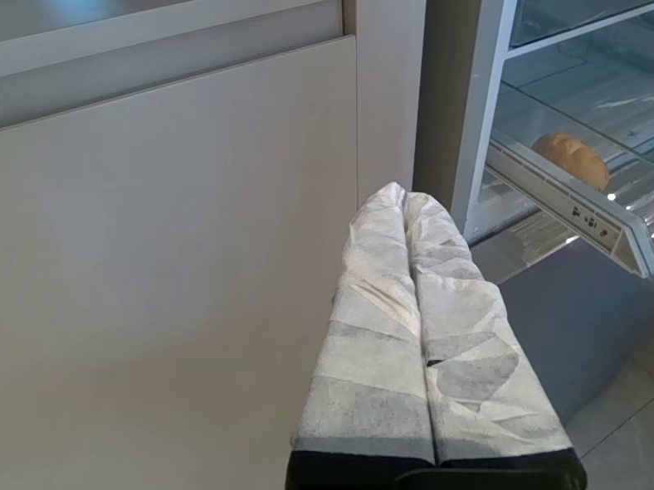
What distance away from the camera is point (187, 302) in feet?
1.623

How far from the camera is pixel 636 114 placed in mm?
758

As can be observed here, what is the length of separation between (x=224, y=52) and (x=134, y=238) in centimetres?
15.5

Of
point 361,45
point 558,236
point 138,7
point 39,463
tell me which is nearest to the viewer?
point 138,7

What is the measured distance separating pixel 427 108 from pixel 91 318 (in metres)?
0.365

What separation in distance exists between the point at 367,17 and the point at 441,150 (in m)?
0.187

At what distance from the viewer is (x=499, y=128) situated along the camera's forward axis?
0.594 meters

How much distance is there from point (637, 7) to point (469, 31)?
0.288 m

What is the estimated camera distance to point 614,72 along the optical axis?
831 millimetres

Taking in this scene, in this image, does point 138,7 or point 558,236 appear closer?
point 138,7

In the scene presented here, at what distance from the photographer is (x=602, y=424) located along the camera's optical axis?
130.1 centimetres

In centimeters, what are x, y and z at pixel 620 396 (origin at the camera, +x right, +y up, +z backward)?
(74.5, -38.7, -134.0)

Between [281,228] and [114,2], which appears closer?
[114,2]

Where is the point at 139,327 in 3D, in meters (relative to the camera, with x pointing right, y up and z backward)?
(-0.162, -0.073, -0.484)

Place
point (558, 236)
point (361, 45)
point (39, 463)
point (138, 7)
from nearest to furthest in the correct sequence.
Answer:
point (138, 7), point (361, 45), point (39, 463), point (558, 236)

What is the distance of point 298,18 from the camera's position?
0.395 meters

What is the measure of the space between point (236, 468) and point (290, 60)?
54.1 centimetres

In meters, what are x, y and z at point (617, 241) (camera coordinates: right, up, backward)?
(0.282, 0.003, -0.513)

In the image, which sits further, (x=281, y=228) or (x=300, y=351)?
(x=300, y=351)

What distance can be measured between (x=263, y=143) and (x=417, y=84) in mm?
155

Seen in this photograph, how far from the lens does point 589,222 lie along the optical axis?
53.5 centimetres

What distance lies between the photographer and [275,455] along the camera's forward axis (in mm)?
761

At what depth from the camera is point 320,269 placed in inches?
22.41
